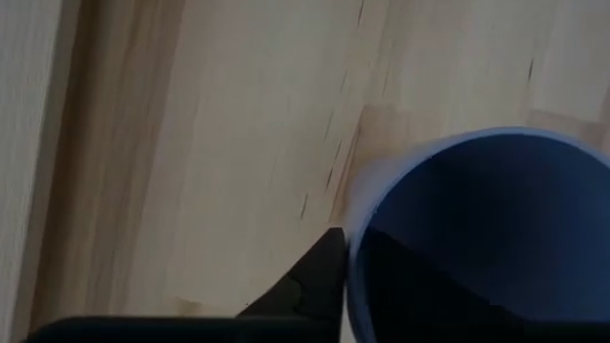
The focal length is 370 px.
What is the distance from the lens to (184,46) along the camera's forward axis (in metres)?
0.214

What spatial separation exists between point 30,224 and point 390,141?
18.8 centimetres

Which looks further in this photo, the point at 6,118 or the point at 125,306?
the point at 125,306

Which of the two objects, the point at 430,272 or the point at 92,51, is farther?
the point at 92,51

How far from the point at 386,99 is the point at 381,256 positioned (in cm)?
14.4

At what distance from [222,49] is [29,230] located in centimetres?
13.3

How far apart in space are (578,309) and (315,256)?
0.081m

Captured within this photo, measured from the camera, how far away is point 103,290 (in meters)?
0.227

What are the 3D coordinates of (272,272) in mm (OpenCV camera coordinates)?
(-19, 60, 221)

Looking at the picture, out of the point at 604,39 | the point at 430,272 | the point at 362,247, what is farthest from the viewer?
the point at 604,39

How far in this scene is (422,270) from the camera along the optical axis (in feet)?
0.245

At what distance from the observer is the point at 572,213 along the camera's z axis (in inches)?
4.23

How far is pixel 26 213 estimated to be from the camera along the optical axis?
179 millimetres

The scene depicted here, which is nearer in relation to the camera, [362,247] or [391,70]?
[362,247]

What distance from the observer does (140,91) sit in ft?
0.712

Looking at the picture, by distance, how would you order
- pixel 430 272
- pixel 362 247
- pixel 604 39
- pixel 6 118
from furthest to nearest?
pixel 604 39 > pixel 6 118 > pixel 362 247 > pixel 430 272

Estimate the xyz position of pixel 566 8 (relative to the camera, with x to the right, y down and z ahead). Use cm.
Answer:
(14.7, -9.2, 20.3)

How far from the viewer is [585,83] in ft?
0.671

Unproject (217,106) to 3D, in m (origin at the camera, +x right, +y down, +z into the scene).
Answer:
(-0.049, -0.037, 0.216)

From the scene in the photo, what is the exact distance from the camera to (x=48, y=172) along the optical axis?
7.28 inches

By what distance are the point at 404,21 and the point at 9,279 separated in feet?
0.791

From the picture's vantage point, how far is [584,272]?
0.104 meters

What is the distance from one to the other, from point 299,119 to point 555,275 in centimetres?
14.5
